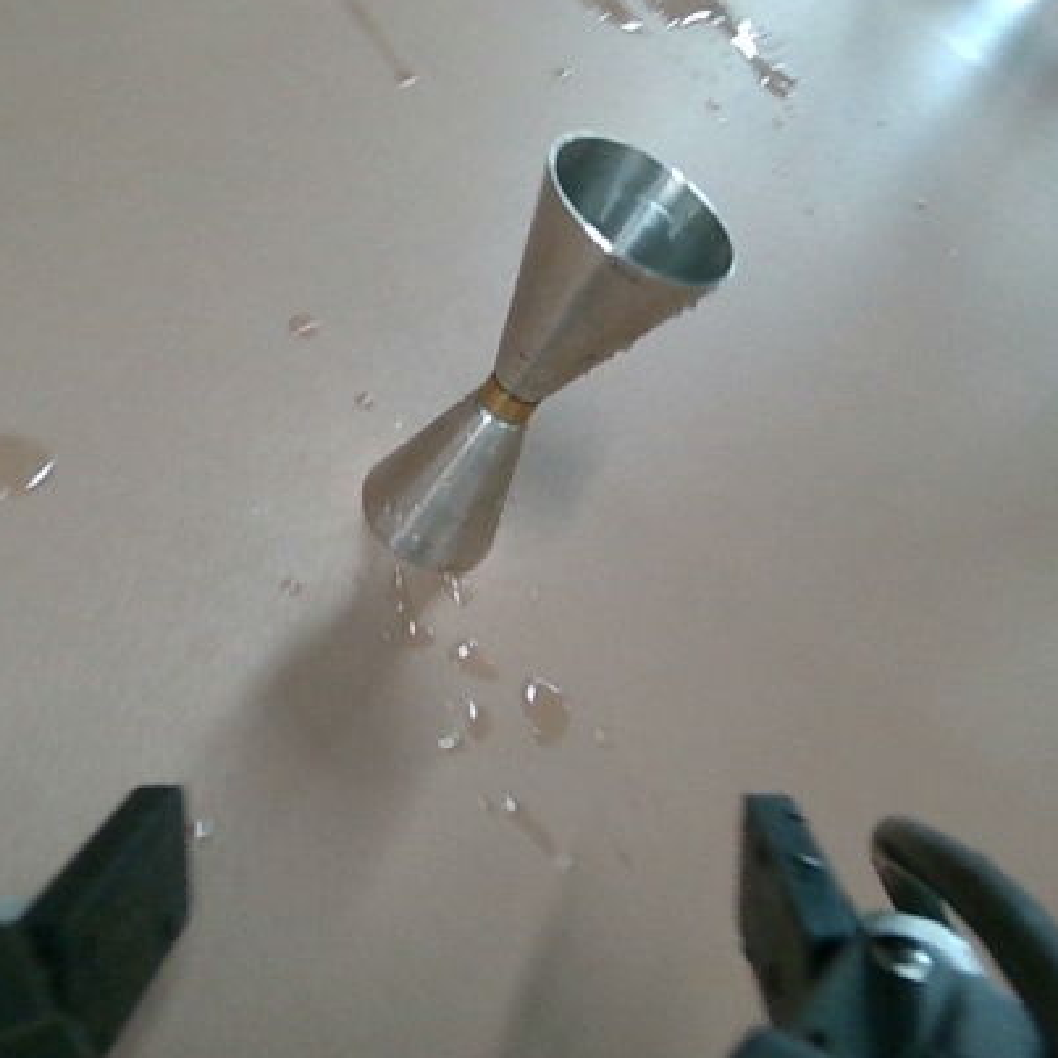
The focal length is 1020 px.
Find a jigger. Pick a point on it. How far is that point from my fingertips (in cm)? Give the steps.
Where the fingertips would meet: at (464, 850), depth: about 16.4 cm
Jigger: at (592, 303), depth: about 21.8 cm
Forward = object depth - fingertip depth = 21.8 - 16.4 = 5.4 cm
Right of the fingertips: about 2.4 cm
Down from the fingertips: about -9.7 cm
Straight-line distance = sqrt(forward^2 + right^2 + down^2) = sqrt(5.4^2 + 2.4^2 + (-9.7)^2) = 11.4 cm
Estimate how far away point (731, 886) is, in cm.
27.0
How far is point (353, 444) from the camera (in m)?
0.303
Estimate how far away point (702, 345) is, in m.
0.430
